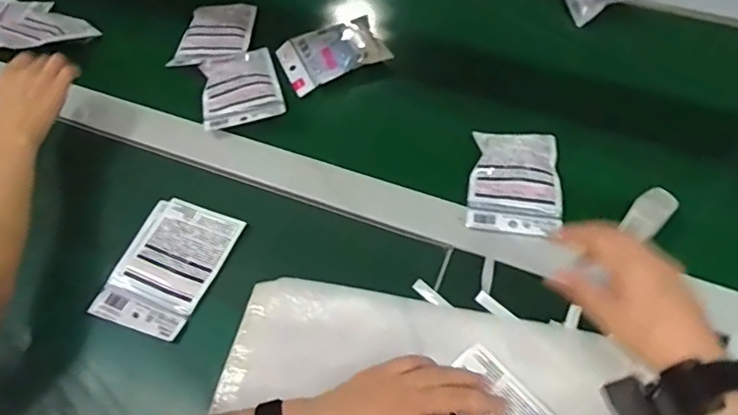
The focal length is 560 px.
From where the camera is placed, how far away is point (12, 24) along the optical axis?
0.773m

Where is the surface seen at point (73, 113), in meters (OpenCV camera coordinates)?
(-0.364, -0.115, 0.686)

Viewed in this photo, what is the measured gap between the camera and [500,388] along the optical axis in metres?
0.481

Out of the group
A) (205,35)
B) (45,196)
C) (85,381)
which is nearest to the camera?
(85,381)

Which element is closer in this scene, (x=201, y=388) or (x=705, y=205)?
(x=201, y=388)

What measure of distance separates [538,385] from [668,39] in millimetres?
539

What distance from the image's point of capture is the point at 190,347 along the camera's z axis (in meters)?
0.543

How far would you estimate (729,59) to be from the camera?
2.509 feet

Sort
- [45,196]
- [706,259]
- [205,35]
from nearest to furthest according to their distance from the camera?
[45,196]
[205,35]
[706,259]

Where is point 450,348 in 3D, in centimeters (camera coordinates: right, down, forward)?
(7.4, 12.8, 50.7)

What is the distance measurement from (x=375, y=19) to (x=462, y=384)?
1.650 feet

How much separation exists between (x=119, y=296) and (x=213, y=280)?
96 mm

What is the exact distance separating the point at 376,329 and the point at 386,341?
15 millimetres

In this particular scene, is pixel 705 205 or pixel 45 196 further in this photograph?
pixel 705 205

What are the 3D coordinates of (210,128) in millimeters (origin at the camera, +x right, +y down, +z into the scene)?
(-186, -92, 654)

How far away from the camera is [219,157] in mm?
650

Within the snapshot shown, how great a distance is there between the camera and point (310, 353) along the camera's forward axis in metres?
0.523

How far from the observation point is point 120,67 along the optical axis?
77.7 centimetres

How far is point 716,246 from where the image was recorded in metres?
0.839

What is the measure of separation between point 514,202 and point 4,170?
0.506 m

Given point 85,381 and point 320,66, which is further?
point 320,66

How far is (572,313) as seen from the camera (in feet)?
1.712

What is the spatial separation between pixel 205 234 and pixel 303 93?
0.219 metres
